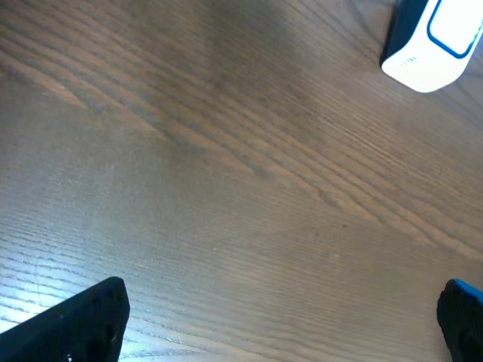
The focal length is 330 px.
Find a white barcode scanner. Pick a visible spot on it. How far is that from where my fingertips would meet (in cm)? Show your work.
Where the fingertips would meet: pixel (278, 297), depth ≈ 9.5 cm
White barcode scanner: pixel (438, 25), depth ≈ 35.4 cm
Forward = object depth - fingertip depth = 35.4 - 9.5 = 25.9 cm
Right of the fingertips ≈ 17.2 cm
Down from the fingertips ≈ -20.5 cm
Distance = √(forward² + right² + down²) = √(25.9² + 17.2² + (-20.5)²) = 37.2 cm
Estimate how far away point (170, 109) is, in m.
0.303
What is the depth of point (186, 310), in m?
0.308
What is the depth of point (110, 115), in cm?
28.2
